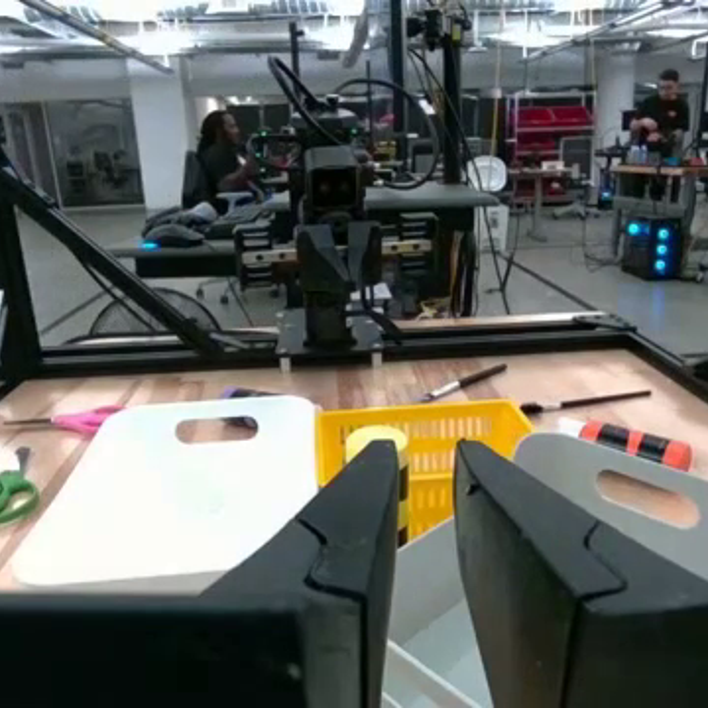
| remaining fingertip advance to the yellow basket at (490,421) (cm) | 35.2 |
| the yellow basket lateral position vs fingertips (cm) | right: 8.6 |
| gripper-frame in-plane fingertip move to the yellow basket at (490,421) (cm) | right: 8.6; down: 16.5 |
